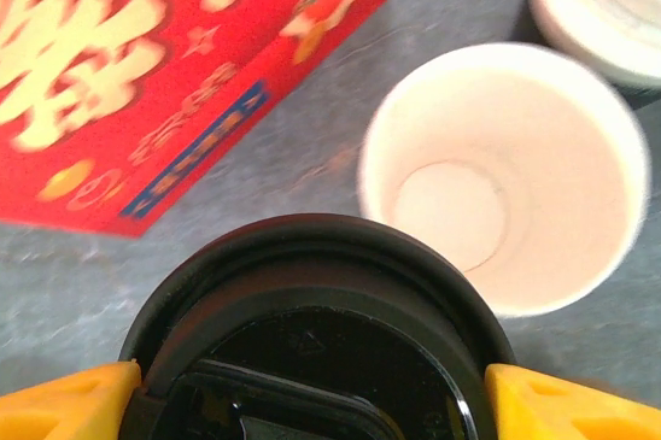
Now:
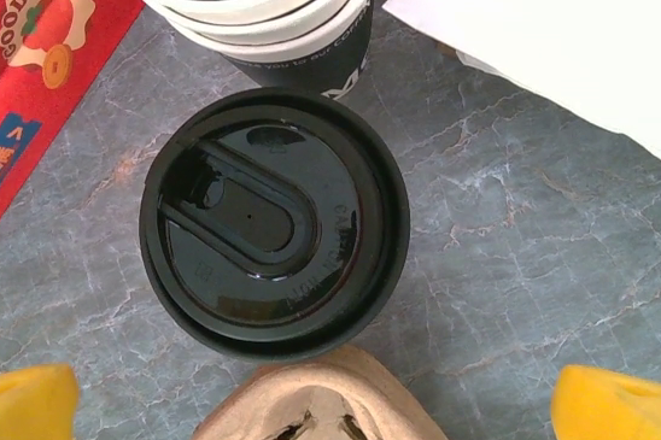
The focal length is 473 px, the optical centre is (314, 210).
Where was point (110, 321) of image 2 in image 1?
hidden
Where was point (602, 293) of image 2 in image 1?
out of view
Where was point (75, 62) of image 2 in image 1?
[322, 41]
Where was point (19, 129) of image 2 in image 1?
[256, 98]
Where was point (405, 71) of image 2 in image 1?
[659, 116]
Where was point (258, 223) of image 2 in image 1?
moved
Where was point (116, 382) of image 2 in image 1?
hidden
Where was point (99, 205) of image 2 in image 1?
[306, 192]
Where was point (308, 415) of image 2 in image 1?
out of view
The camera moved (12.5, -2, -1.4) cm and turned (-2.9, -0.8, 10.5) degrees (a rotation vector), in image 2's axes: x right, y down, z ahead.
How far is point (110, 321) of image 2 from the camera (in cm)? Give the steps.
Same point in image 1: hidden, so can't triangulate
Depth by eye ≈ 27.6 cm
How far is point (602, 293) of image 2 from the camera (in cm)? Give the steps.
Same point in image 1: out of view, so can't triangulate
Depth by eye ≈ 23.6 cm
